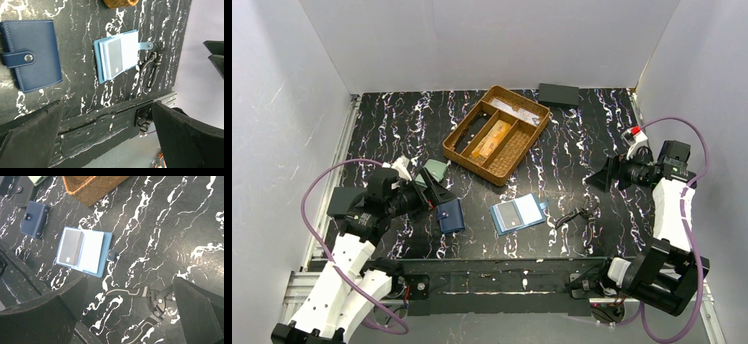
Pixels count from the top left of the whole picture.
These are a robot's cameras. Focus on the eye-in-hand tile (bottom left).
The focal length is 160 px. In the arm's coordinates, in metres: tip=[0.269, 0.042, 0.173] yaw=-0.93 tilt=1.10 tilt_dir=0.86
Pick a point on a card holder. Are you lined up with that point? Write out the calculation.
Card holder: pixel (82, 250)
Spot straight below the gripper: (161, 283)
Gap right in the image ≈ -0.184 m
Gap up in the image ≈ 0.081 m
Image right, in the arm's axes = (cos(yaw), sin(yaw)) = (cos(-0.93), sin(-0.93)) = (0.598, -0.802)
Image up, in the arm's axes = (-sin(yaw), cos(yaw)) = (0.802, 0.598)
Move = gap right × image right + gap up × image up = -0.184 × (0.598, -0.802) + 0.081 × (0.802, 0.598) = (-0.045, 0.196) m
New position = tip + move = (0.269, 0.042) + (-0.045, 0.196) = (0.224, 0.238) m
Distance to move = √((-0.045)² + 0.196²) = 0.201 m
Lined up (within 0.02 m)? 0.201 ≥ 0.02, so no
